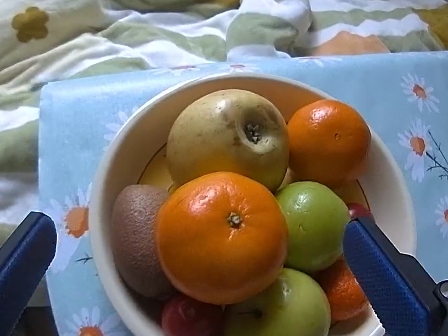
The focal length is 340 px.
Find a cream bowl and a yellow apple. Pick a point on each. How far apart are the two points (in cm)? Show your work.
Cream bowl: at (100, 201), depth ≈ 17.0 cm
Yellow apple: at (229, 137), depth ≈ 16.6 cm
Difference in the image plane ≈ 7.5 cm
Depth difference = 17.0 − 16.6 = 0.4 cm
Straight-line distance = √(difference in the image plane² + depth difference²) = √(7.5² + 0.4²) = 7.5 cm
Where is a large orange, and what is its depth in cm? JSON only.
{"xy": [222, 238], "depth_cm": 12.1}
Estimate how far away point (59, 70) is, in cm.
49.9
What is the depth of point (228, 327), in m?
0.135
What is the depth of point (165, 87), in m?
0.266
